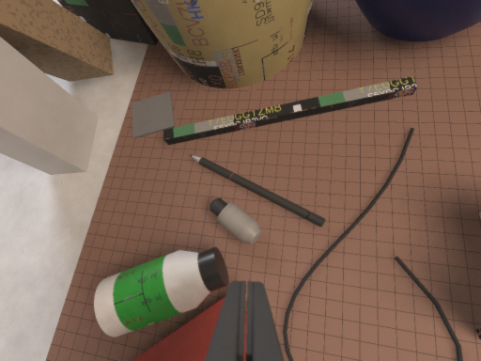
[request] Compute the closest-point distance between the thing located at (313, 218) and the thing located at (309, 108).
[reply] Approximately 18 millimetres.
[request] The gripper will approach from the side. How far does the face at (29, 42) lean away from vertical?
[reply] Approximately 26 deg.
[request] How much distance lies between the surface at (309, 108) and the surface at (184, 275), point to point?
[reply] Approximately 179 millimetres.
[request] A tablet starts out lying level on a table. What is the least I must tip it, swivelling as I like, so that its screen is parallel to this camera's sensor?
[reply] Approximately 23 deg.
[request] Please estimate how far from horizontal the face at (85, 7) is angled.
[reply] Approximately 90 deg.
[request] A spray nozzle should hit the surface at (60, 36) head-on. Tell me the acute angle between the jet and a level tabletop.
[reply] Approximately 0 deg.
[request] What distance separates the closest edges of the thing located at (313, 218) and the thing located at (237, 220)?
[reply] Approximately 19 millimetres.
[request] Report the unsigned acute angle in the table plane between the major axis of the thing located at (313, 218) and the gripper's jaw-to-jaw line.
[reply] Approximately 29 deg.
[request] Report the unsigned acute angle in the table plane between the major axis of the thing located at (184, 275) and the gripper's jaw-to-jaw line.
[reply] Approximately 21 deg.
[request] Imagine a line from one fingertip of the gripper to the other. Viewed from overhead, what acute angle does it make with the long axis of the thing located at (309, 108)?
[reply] Approximately 9 deg.
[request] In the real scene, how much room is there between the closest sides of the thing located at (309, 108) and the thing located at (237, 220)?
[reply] Approximately 70 millimetres.
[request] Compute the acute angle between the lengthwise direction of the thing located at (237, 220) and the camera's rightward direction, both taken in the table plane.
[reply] Approximately 40 deg.
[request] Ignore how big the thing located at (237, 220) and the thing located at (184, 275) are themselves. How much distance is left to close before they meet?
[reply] Approximately 16 millimetres.
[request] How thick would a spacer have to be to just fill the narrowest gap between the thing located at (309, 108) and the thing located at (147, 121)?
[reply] Approximately 8 millimetres.
